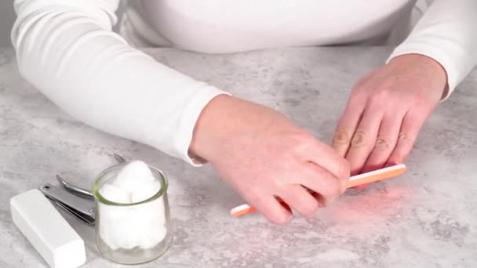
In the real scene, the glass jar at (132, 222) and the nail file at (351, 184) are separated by 22cm, point to point.
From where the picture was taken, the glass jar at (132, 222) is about 98cm away.
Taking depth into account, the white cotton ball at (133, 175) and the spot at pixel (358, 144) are 24cm apart.
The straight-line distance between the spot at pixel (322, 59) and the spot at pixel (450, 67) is 17cm.
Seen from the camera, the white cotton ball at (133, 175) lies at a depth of 99cm.
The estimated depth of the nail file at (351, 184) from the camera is 107cm.
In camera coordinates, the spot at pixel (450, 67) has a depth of 121cm.
